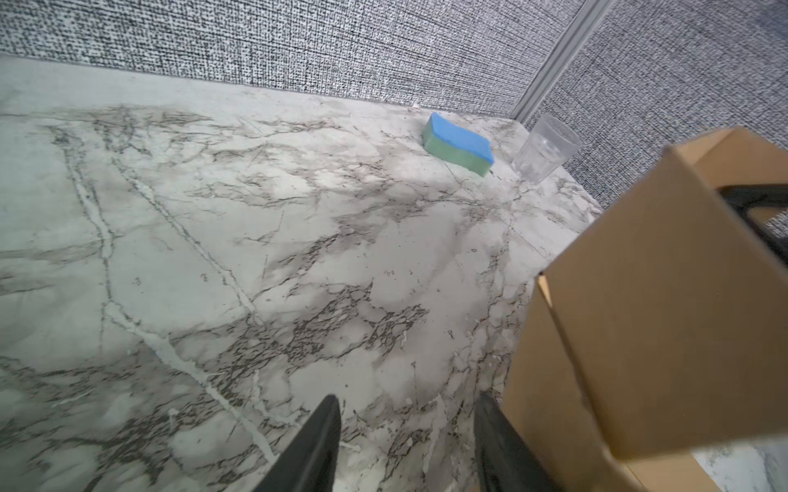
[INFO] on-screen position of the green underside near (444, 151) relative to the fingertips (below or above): above
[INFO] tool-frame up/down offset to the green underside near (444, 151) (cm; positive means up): +3.0
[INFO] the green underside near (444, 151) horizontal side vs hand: right
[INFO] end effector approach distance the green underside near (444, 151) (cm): 37.1
